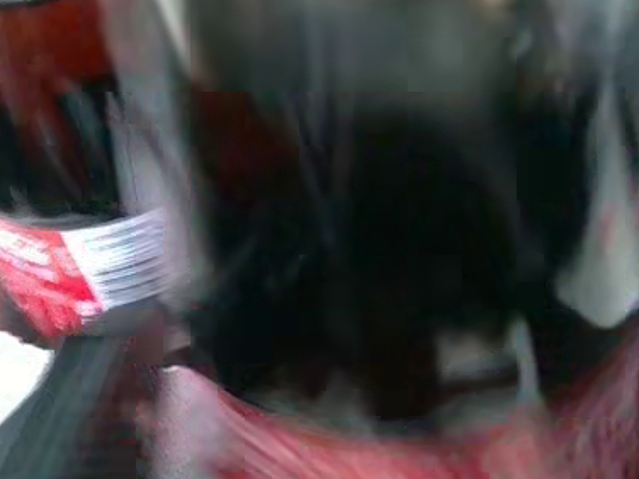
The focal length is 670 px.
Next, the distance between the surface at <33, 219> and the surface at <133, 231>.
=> 2.1 cm
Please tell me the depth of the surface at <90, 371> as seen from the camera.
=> 6.9 cm
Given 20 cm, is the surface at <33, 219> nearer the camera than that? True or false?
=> True
